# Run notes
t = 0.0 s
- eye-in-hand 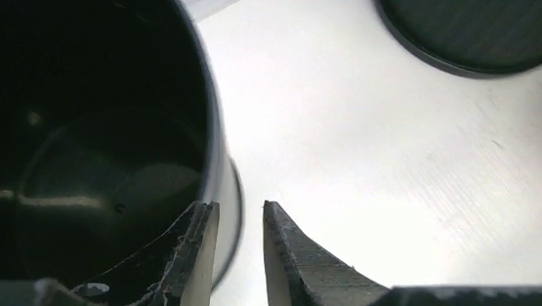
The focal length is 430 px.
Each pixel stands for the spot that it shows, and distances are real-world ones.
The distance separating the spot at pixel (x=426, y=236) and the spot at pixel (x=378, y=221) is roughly 1.8 in.
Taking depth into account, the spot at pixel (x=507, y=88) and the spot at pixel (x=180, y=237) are 17.9 in apart.
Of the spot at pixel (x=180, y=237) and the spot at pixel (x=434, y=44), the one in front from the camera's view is the spot at pixel (x=180, y=237).
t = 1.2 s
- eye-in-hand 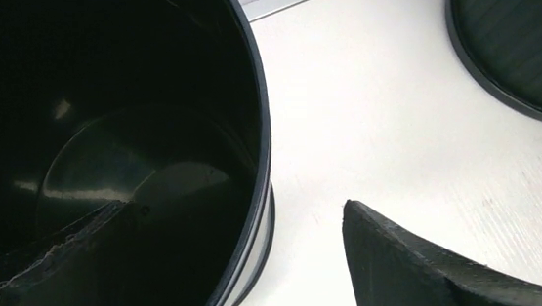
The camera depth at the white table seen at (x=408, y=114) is 16.3 in.
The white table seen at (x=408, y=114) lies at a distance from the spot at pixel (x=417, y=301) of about 13.7 in.
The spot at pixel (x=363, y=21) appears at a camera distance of 17.3 in.
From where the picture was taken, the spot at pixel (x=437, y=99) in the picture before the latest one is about 17.7 in away.
